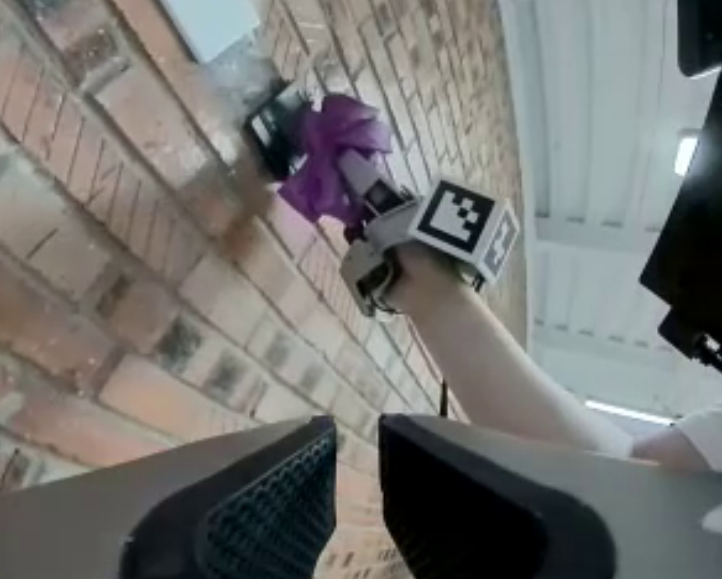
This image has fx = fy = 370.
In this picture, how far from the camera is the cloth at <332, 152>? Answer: About 0.388 m.
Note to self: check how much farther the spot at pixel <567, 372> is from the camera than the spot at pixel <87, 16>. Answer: About 3.344 m.
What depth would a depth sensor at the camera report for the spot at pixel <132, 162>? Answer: About 0.267 m.
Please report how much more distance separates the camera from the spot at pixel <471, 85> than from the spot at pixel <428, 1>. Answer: About 0.253 m.
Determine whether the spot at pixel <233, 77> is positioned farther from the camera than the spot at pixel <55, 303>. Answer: Yep.
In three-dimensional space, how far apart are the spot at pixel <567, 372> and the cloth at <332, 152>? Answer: About 3.907 m.
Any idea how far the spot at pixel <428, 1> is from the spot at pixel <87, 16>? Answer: About 0.648 m.
